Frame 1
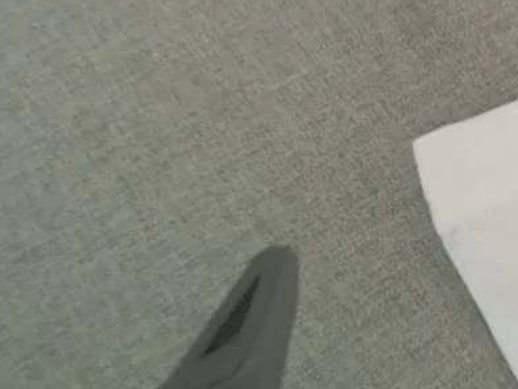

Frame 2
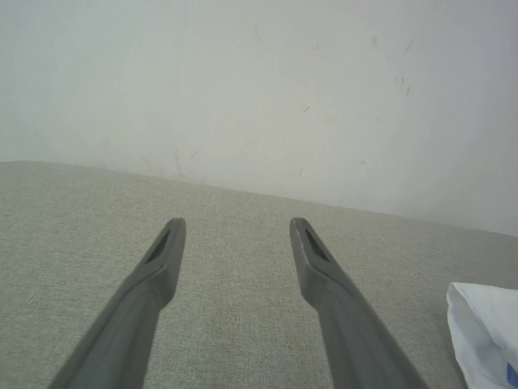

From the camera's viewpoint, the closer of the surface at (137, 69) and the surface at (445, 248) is the surface at (445, 248).
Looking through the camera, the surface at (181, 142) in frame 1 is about 6.0in away.
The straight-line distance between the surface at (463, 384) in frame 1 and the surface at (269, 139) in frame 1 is 2.7in.
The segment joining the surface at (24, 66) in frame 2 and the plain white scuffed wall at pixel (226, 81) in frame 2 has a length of 14.1in.
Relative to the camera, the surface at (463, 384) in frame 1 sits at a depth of 5.1in.
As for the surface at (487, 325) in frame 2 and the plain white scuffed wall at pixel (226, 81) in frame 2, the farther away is the plain white scuffed wall at pixel (226, 81) in frame 2.
